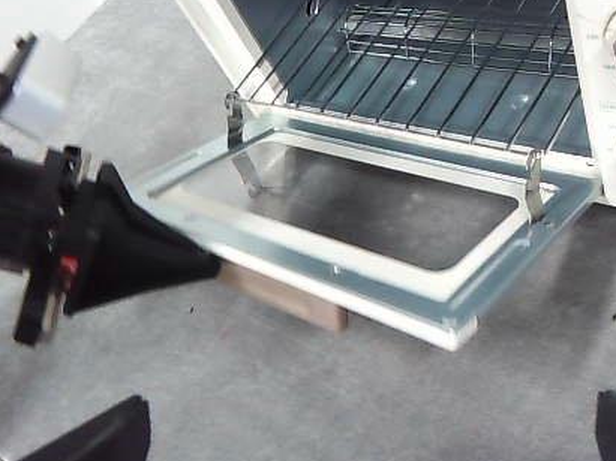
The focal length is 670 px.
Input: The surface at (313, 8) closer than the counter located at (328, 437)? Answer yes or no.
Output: no
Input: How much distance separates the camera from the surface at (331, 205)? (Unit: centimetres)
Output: 51.9cm
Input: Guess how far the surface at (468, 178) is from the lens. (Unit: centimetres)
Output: 44.3cm
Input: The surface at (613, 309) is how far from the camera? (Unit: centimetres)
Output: 37.1cm
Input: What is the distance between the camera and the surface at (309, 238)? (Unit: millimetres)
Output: 393mm
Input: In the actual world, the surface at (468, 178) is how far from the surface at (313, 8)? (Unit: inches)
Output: 7.6in
